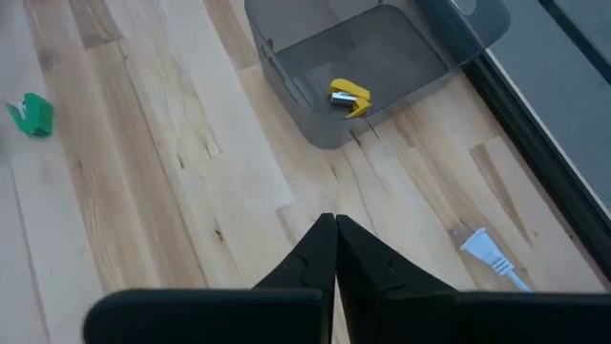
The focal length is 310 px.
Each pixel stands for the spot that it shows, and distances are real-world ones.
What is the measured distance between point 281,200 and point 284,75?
0.360ft

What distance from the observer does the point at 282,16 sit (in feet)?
0.958

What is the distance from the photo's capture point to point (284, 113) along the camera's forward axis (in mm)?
310

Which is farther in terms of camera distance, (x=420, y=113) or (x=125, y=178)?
(x=420, y=113)

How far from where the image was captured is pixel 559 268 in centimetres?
28.1

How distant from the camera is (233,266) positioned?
0.868ft

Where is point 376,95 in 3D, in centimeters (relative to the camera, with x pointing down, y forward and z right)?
(-8.2, 32.2, 7.3)

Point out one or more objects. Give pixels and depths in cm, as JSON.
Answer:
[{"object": "yellow stapler", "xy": [347, 97], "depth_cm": 30.1}]

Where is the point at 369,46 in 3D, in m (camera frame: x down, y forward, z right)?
(-0.139, 0.339, 0.069)

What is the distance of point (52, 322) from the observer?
243 millimetres

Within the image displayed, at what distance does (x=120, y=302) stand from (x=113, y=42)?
0.371 meters

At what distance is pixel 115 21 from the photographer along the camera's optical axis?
0.330 meters

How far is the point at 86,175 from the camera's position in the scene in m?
0.279

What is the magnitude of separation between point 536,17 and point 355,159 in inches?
69.54

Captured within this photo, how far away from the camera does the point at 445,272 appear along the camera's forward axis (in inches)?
10.79

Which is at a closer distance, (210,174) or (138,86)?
(210,174)

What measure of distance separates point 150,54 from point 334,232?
12.61 inches

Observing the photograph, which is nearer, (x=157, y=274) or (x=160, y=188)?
(x=157, y=274)
